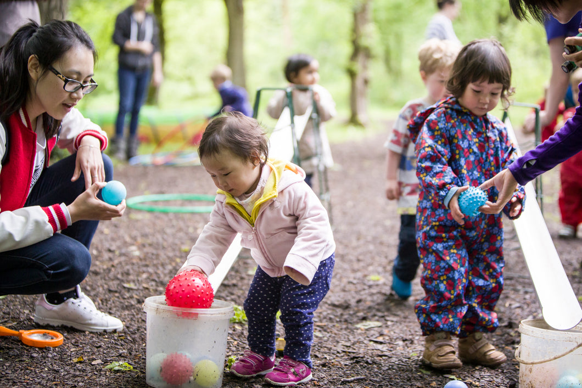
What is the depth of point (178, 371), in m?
2.221
